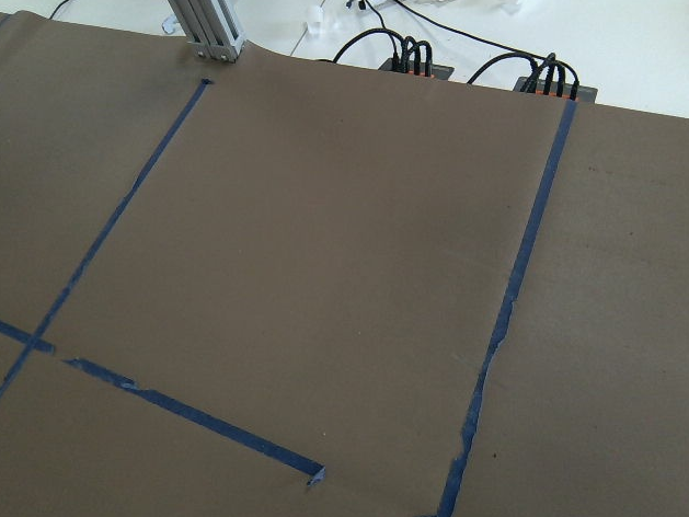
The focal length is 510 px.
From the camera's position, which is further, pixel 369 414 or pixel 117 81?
pixel 117 81

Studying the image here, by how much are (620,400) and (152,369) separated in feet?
1.22

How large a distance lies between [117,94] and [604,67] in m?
0.60

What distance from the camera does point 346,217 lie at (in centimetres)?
47.7

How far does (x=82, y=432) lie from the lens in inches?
16.58

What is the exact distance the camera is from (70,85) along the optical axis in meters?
0.65

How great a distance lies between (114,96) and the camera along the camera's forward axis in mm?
619

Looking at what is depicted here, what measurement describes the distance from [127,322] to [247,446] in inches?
6.56

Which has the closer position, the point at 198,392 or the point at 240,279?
the point at 198,392

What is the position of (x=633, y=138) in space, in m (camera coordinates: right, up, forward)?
(0.264, 0.110, 0.461)

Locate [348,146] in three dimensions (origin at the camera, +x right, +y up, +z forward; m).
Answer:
(0.004, 0.115, 0.516)

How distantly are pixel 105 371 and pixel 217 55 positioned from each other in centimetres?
37.8

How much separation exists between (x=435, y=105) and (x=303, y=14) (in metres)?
0.38

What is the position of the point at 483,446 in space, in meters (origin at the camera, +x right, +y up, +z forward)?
(0.100, -0.135, 0.363)

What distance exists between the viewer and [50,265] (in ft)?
1.68

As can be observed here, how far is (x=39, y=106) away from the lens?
2.086 ft

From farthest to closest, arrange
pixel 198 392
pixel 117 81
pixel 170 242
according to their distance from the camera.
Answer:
pixel 117 81 > pixel 170 242 > pixel 198 392

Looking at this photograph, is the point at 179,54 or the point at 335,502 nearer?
the point at 335,502

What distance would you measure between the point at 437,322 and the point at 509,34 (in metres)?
0.47

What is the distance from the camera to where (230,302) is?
0.46 m

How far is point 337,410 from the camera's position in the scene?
393 mm

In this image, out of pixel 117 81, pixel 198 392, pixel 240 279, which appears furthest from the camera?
pixel 117 81

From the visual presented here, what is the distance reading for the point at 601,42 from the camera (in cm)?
65.4
